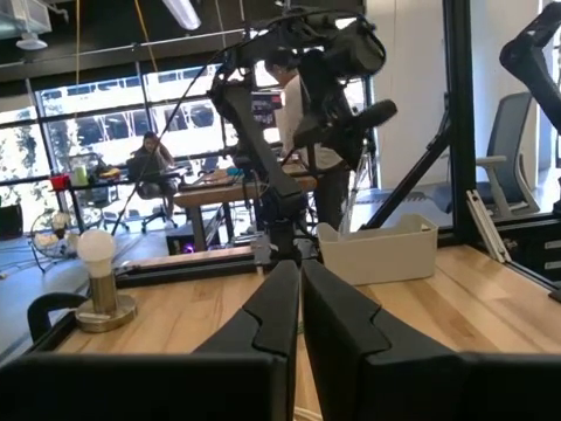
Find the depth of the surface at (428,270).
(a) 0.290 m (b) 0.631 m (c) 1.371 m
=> (b)
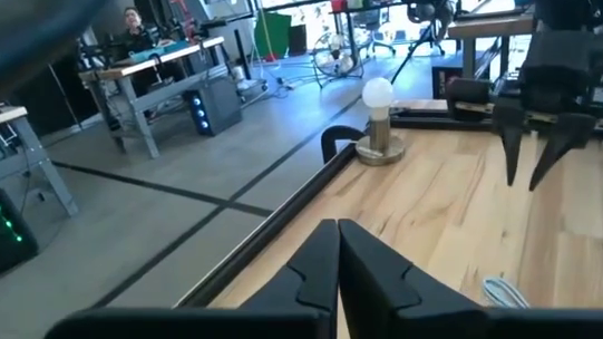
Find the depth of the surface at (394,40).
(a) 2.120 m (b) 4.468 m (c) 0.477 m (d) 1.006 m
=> (b)
